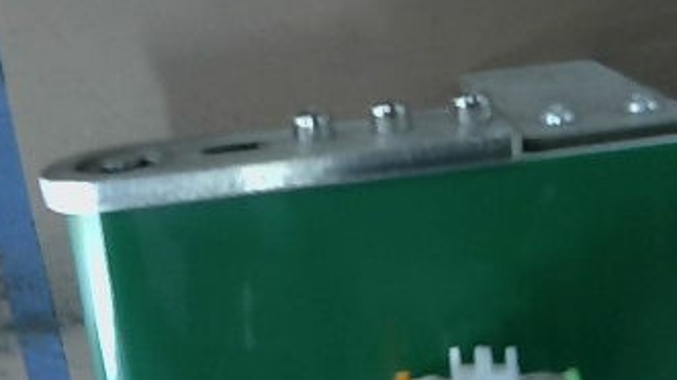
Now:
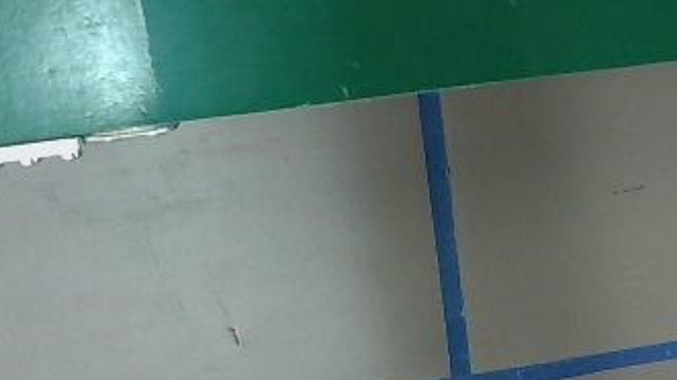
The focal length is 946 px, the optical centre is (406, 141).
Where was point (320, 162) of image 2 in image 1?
out of view
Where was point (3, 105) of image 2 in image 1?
out of view
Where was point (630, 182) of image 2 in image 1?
out of view
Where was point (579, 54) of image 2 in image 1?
out of view
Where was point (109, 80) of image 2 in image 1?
out of view
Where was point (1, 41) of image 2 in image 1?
out of view
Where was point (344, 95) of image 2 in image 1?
out of view
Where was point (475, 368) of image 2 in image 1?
out of view
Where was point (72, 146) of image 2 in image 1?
out of view
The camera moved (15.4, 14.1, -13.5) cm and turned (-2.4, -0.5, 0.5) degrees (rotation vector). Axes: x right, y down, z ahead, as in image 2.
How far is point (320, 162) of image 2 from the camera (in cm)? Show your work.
Match in image 1: out of view, so can't triangulate
Depth by eye: about 42.3 cm
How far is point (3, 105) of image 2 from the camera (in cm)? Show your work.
Match in image 1: out of view, so can't triangulate
Depth by eye: about 33.4 cm
